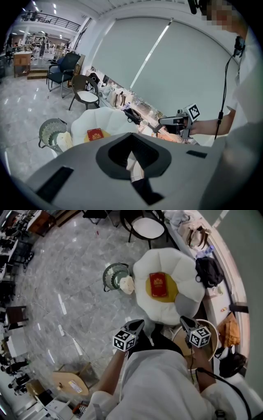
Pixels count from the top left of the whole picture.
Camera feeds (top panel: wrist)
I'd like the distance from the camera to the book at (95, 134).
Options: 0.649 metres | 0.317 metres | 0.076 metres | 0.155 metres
0.649 metres
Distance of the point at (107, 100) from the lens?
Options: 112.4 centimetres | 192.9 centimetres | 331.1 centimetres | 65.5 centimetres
112.4 centimetres
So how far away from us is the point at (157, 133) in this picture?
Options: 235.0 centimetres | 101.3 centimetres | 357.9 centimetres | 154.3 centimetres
101.3 centimetres
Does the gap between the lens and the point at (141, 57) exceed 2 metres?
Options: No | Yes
No
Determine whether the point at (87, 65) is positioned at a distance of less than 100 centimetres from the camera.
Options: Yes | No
No
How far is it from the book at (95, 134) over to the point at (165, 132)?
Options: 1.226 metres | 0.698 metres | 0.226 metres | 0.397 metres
1.226 metres
